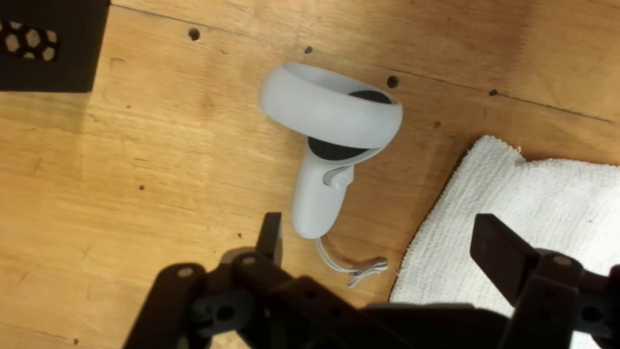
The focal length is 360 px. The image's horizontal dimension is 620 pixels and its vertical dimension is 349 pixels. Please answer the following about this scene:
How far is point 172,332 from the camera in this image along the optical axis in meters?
0.084

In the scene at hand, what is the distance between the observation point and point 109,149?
0.299 meters

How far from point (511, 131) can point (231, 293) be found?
0.259 m

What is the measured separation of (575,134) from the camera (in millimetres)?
279

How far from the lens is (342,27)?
0.885 ft

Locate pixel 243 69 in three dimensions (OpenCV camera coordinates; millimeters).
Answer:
(-54, -84, 280)

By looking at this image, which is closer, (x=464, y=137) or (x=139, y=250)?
(x=464, y=137)

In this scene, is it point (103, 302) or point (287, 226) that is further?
point (103, 302)

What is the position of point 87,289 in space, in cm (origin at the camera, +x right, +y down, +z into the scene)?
(-20.6, 10.4, 32.8)

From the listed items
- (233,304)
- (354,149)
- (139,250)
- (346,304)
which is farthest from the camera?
(139,250)

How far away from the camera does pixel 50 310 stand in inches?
13.18

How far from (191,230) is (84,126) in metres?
0.123

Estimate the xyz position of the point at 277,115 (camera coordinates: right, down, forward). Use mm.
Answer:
(-20, -35, 207)

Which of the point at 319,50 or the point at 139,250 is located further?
the point at 139,250

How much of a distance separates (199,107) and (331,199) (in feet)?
0.426

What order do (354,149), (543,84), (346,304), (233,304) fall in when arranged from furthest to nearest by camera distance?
(543,84)
(354,149)
(233,304)
(346,304)

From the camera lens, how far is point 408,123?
28.3 cm

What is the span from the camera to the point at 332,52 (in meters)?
0.274

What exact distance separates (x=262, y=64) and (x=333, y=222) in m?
0.142

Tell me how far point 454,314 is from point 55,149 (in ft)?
1.092

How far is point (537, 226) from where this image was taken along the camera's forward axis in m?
0.286

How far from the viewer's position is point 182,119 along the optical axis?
29.1 cm

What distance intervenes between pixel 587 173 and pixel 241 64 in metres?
0.282
